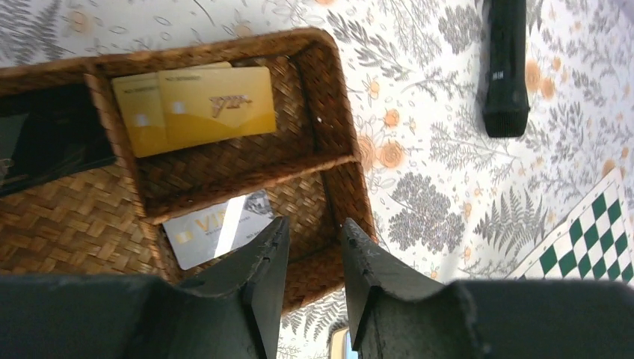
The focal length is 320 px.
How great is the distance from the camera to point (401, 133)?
0.351 metres

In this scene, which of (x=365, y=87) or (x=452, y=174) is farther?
(x=452, y=174)

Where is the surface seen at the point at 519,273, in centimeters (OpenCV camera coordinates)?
(29.7, 13.3, 46.9)

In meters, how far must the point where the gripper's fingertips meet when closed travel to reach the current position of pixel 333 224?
0.177

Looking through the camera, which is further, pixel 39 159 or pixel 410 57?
pixel 410 57

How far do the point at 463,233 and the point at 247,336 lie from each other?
0.401 metres

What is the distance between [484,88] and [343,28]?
0.205 meters

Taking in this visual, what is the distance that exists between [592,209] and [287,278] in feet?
1.800

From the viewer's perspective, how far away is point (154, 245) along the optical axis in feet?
0.633

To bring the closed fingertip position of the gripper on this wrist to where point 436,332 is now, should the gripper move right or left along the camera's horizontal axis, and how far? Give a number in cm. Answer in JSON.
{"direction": "right", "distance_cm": 1.6}

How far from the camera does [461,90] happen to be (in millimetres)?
381

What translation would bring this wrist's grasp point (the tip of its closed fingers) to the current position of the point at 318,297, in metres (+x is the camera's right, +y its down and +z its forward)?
(0.002, 0.070, 0.100)

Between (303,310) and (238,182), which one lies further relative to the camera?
(303,310)

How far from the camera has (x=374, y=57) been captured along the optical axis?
1.073 ft

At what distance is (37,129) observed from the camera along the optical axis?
213mm

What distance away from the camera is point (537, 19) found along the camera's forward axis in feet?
1.384

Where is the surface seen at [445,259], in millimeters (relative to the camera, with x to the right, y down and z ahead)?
(159, 96, 403)

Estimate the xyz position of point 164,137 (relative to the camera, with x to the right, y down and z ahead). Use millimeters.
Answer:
(-115, -34, 239)

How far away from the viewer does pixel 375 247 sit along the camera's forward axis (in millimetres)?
104

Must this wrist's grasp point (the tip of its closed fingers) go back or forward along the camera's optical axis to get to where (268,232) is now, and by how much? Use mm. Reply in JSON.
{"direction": "back", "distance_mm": 30}

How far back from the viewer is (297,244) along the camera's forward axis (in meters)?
0.308

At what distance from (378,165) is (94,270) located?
271 mm

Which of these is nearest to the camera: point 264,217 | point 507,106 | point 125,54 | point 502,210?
point 125,54

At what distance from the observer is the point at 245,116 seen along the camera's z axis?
263mm

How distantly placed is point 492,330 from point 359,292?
0.152 ft

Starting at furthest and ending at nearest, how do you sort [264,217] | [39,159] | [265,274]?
[264,217] → [39,159] → [265,274]

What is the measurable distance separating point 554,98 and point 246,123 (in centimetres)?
44.8
